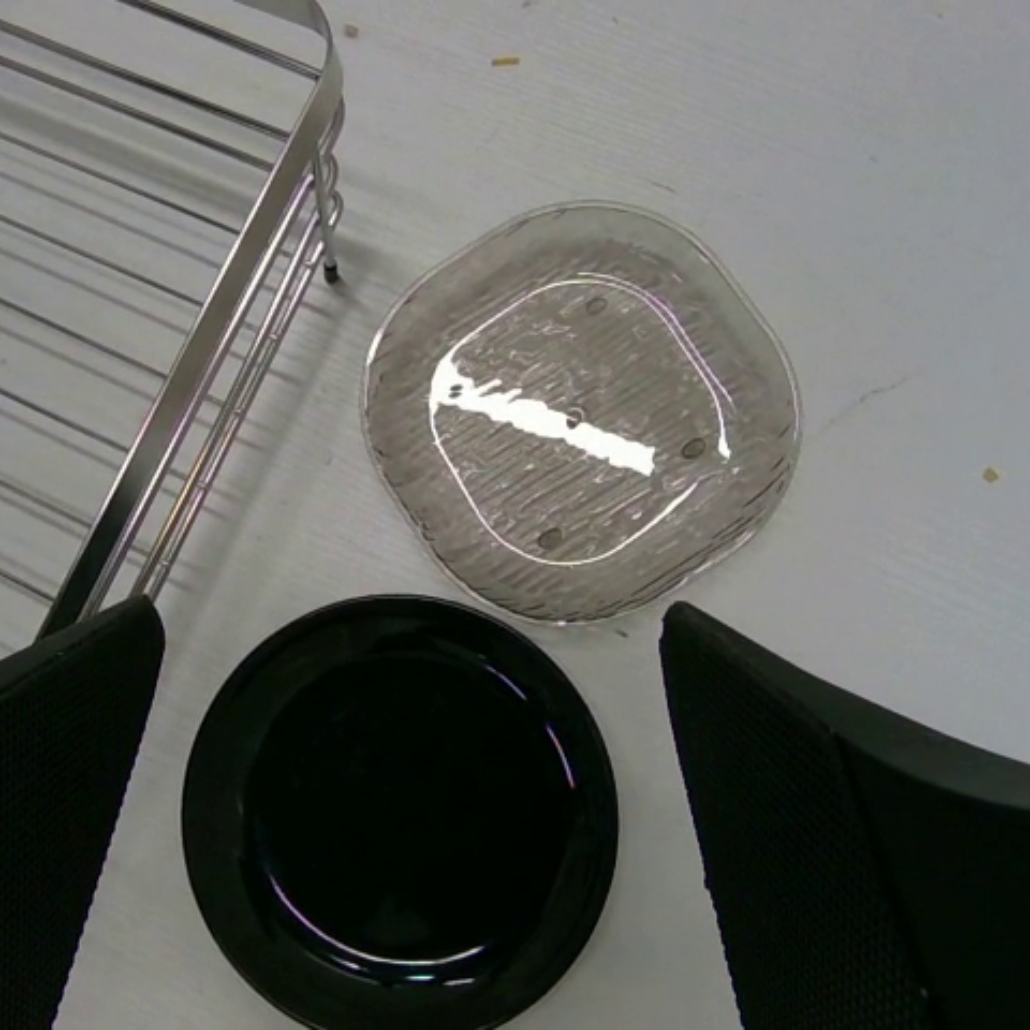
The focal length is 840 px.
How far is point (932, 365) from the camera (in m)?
0.307
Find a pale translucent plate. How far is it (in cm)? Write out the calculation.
Location: (580, 398)
Edge pixels: (410, 521), (750, 303)
Apparent size = √((750 − 410)² + (521 − 303)²) = 404 px
Actual size ≈ 15.2 cm
Distance = focal length × actual size / apparent size = 840 × 15.2 / 404 = 31.6 cm
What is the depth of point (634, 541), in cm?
30.8
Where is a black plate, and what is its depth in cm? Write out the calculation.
Location: (398, 795)
Edge pixels: (183, 813), (616, 813)
Apparent size = 616 − 183 = 433 px
Actual size ≈ 14.9 cm
Distance = focal length × actual size / apparent size = 840 × 14.9 / 433 = 28.9 cm
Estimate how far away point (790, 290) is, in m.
0.315
